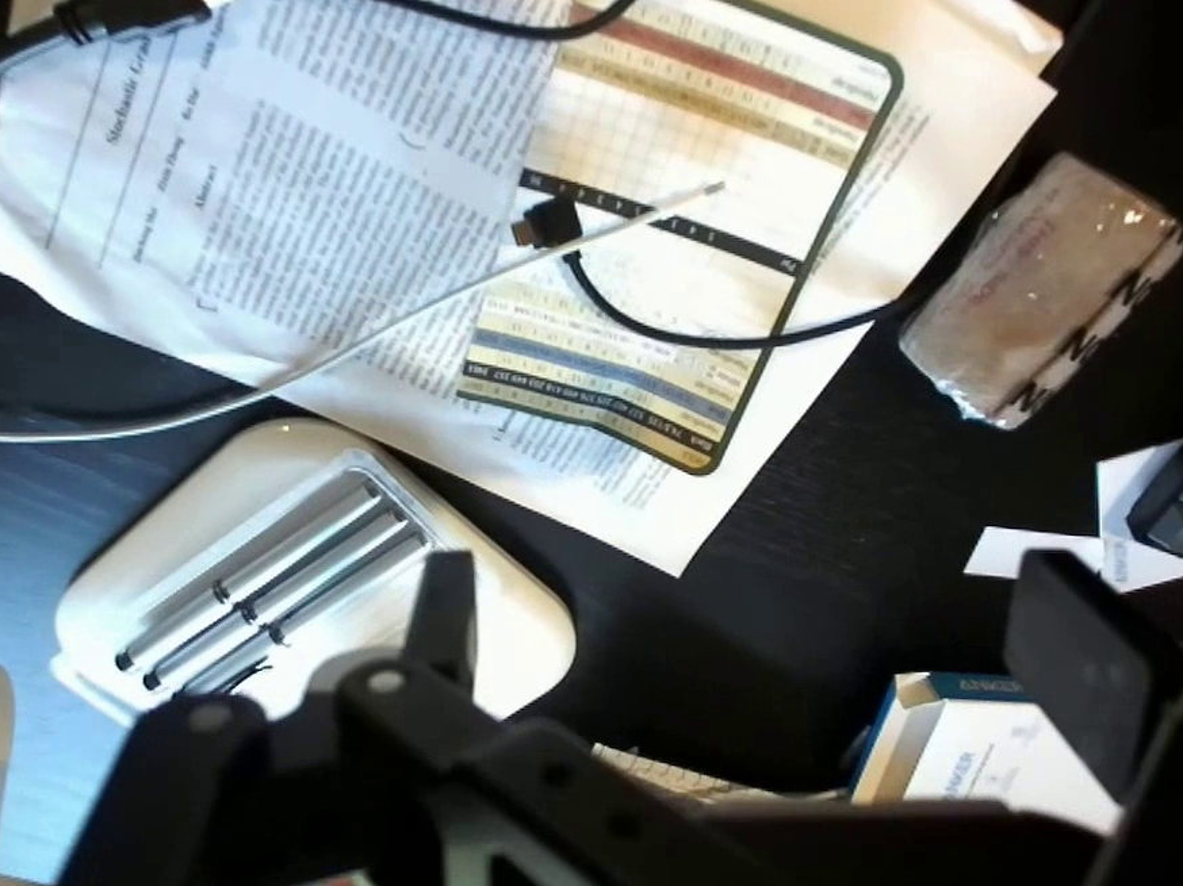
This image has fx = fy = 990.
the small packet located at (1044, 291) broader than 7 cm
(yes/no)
No
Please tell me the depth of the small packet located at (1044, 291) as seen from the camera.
30.5 cm
